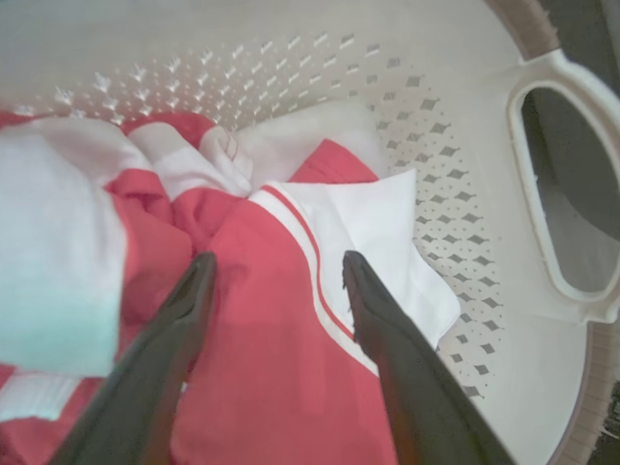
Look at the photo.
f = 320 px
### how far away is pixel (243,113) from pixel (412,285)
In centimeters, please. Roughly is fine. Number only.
14

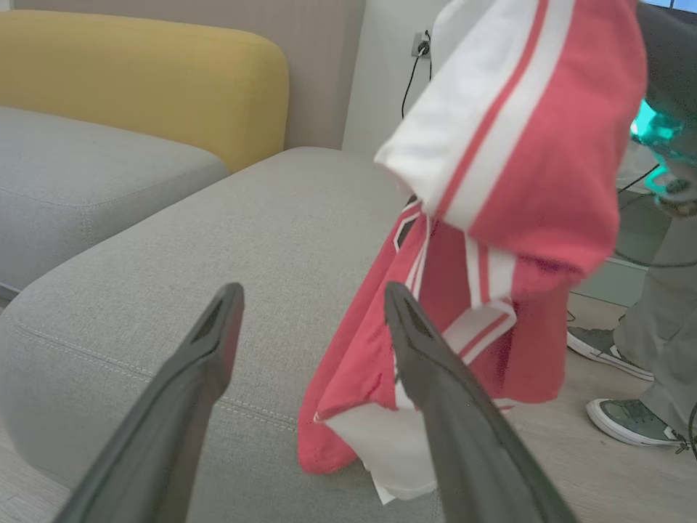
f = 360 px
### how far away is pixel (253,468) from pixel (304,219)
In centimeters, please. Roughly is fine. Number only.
42

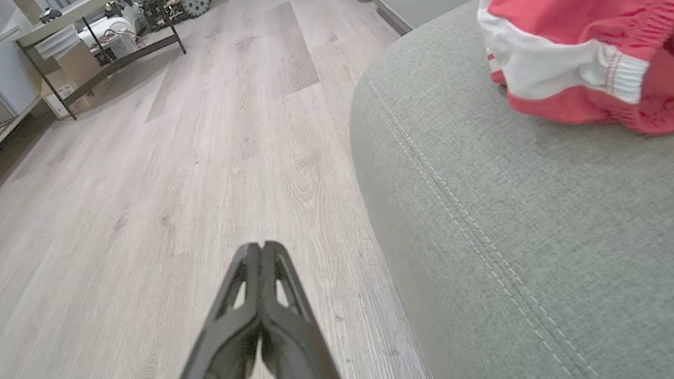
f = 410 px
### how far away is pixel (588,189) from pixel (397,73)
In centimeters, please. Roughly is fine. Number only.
24

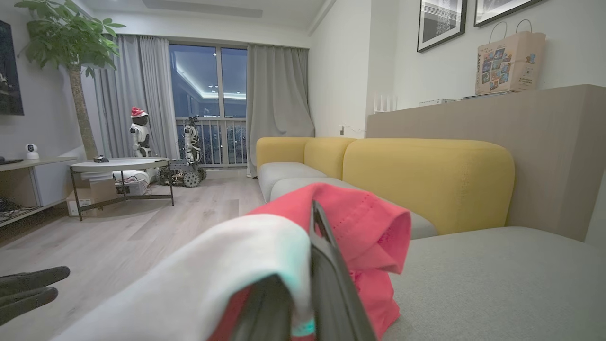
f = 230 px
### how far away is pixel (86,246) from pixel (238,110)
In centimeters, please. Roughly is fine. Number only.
284

